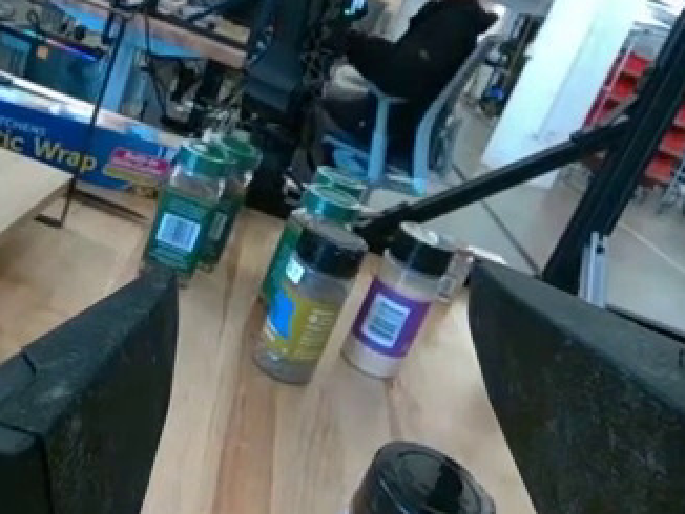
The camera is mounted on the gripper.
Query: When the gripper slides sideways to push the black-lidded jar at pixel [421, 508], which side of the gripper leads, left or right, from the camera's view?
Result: Right.
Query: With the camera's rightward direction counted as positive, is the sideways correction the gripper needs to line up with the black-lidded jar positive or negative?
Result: Positive.
